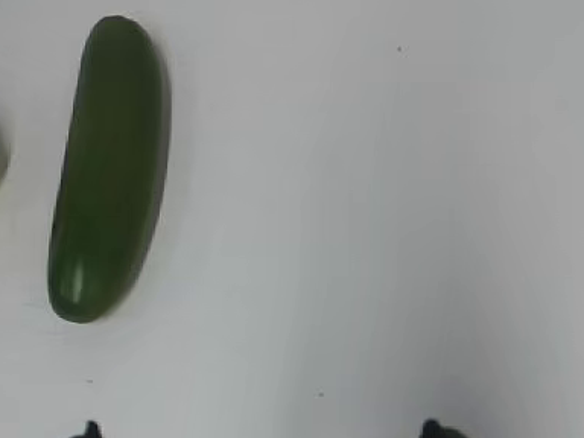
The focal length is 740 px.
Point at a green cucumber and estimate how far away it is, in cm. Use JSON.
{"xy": [108, 193], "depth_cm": 37.2}
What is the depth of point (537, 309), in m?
0.370
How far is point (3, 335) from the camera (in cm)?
38.6
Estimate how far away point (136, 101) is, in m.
0.395
